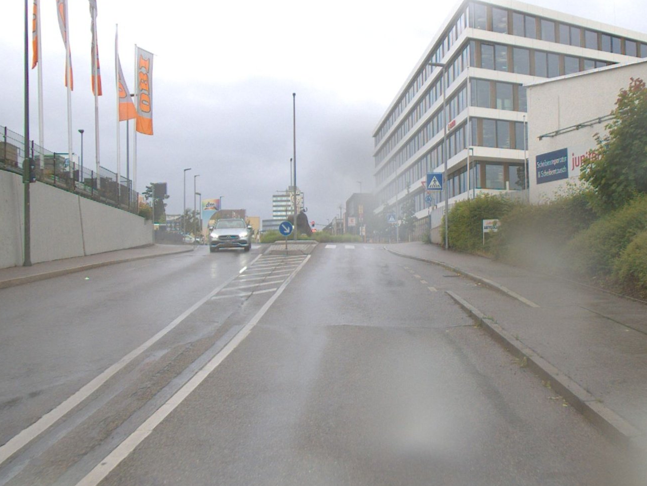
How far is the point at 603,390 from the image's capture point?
6.68 meters

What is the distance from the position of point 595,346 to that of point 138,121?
37.6 metres

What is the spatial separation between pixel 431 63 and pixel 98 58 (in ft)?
48.3

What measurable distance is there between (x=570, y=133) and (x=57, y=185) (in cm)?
1783

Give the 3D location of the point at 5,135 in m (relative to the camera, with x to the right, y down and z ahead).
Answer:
(-8.98, -2.91, 23.37)

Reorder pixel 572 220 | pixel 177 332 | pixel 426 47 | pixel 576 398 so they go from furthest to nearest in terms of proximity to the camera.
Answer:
1. pixel 426 47
2. pixel 572 220
3. pixel 177 332
4. pixel 576 398

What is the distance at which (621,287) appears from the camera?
46.0 ft

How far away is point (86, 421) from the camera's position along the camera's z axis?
637 cm

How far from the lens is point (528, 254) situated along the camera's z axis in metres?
21.7

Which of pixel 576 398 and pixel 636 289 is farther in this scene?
pixel 636 289

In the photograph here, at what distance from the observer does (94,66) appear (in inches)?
1404

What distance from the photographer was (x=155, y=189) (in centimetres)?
4542

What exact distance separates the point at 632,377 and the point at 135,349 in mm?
5789

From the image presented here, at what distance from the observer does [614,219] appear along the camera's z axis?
55.6ft

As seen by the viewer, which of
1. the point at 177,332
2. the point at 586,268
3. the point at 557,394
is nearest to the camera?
the point at 557,394

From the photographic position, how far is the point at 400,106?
3626cm

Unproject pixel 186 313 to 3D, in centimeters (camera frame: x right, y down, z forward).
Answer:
(-224, 110, 1347)

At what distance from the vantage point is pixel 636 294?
43.2 ft

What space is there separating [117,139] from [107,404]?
34.2 metres

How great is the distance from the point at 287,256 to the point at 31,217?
36.8ft

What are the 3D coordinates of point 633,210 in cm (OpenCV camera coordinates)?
(634, -64, 1618)

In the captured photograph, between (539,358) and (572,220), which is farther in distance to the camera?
(572,220)

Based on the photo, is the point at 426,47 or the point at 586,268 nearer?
the point at 586,268
